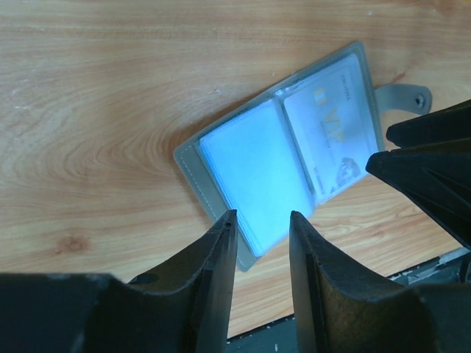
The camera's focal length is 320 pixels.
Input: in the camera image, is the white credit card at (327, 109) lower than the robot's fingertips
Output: No.
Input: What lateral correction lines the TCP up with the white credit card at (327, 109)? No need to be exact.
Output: Right: 2 inches.
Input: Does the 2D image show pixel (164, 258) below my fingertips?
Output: Yes.
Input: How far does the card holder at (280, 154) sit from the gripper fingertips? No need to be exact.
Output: 3 inches.
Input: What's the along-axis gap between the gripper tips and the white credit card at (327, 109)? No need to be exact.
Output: 4 inches.
